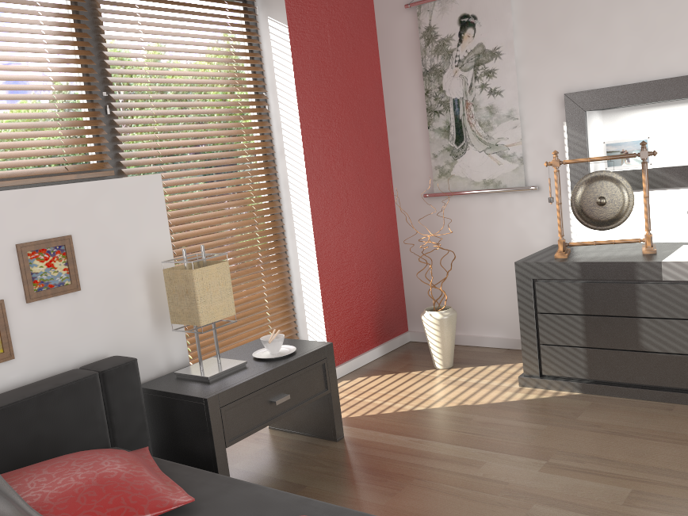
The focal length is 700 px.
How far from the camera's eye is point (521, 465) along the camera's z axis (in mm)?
2559

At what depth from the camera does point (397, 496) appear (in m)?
2.44

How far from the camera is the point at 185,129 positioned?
3238mm

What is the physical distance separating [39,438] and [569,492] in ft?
5.64

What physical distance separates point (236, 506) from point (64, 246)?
3.82ft

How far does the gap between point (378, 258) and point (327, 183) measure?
2.04ft

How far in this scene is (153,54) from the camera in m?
3.13

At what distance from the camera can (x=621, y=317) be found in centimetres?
304

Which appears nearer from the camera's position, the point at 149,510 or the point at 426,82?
the point at 149,510

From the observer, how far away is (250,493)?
1.91 metres

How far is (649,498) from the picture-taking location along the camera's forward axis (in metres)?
2.23

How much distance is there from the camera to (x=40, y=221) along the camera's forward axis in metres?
2.40

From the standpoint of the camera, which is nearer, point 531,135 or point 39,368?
point 39,368

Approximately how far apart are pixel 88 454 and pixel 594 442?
5.98 feet

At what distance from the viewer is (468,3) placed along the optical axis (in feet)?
12.4

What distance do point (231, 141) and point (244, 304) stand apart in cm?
82

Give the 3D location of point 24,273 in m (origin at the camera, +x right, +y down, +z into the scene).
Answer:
(-1.06, 0.05, 2.35)

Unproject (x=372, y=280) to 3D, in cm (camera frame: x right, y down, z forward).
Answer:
(17, 13, 412)

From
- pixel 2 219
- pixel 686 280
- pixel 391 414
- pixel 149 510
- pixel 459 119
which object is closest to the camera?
pixel 149 510

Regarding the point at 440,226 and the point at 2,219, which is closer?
the point at 2,219

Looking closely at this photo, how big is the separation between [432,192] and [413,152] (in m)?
0.26

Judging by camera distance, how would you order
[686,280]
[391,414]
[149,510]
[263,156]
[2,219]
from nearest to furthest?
[149,510], [2,219], [686,280], [391,414], [263,156]

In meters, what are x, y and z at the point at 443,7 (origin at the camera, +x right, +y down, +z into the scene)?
(0.55, -1.38, 3.87)
